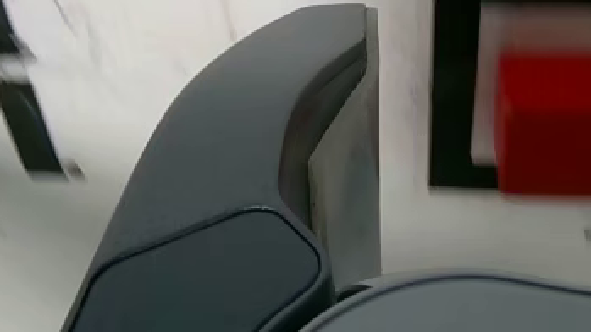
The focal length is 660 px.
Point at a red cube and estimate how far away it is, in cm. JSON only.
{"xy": [559, 119], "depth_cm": 22.1}
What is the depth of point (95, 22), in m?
0.26
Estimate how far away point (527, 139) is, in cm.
22.7
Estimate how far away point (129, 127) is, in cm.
28.7
